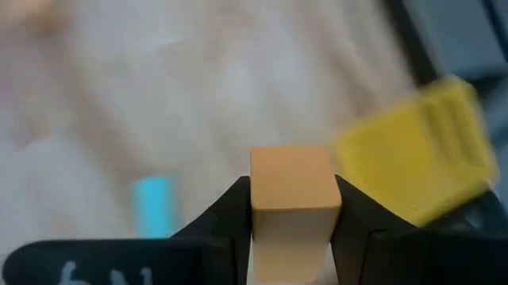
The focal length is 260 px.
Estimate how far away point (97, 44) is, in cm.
23.2
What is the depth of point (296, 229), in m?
0.08
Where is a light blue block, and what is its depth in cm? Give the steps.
Pixel: (152, 207)
Edge pixels: (134, 208), (176, 205)
Size in pixels = sqrt((176 - 134)^2 + (208 - 205)^2) = 42 px
Real size: about 3.8 cm
Depth = focal length * real size / size in pixels = 260 * 3.8 / 42 = 23.5 cm
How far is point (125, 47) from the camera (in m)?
0.24
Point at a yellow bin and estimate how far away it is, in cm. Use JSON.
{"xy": [413, 150], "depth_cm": 29.0}
